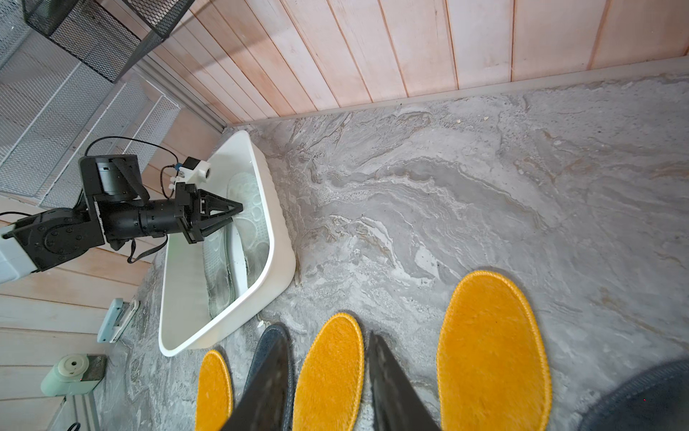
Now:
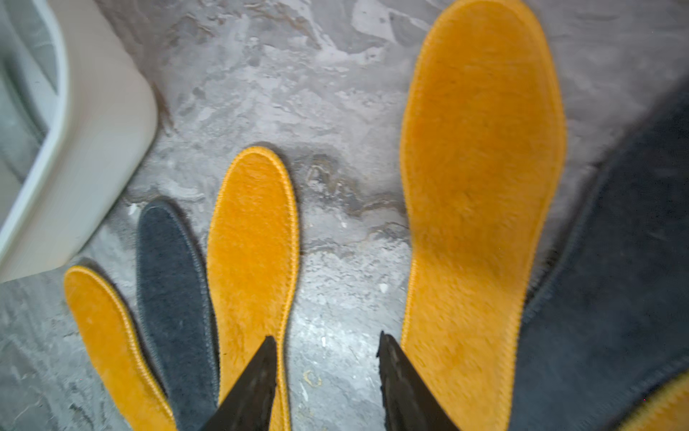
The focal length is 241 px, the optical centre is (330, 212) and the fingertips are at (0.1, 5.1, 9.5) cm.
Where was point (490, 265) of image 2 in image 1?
out of view
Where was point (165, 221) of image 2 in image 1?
[279, 341]
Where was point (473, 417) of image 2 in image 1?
out of view
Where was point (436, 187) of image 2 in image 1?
[458, 388]
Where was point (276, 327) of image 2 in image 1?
out of view
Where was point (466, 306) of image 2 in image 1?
out of view
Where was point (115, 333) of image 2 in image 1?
[220, 413]
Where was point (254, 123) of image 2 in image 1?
[348, 297]
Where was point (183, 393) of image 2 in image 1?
out of view
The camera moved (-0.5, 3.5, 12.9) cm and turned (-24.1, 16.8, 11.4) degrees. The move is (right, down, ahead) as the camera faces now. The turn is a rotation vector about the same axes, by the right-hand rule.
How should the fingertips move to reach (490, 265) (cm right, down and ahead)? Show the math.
Match in image 1: out of view, so can't triangulate
Depth by eye: about 13.2 cm
Right of the camera: about 8.8 cm
Down from the camera: about 2.7 cm
From the fingertips = (right, down, depth) - fingertips = (8.8, 2.7, 13.2) - (0.1, 5.1, 9.5) = (8.7, -2.4, 3.7) cm
If I closed now, would that point be between the fingertips? no
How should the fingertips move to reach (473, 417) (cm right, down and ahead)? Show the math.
Match in image 1: out of view, so can't triangulate
Depth by eye: about 13.8 cm
Right of the camera: about 8.2 cm
Down from the camera: about 11.0 cm
From the fingertips = (right, down, depth) - fingertips = (8.2, 11.0, 13.8) - (0.1, 5.1, 9.5) = (8.1, 5.9, 4.3) cm
If I closed now, would that point be between the fingertips? no
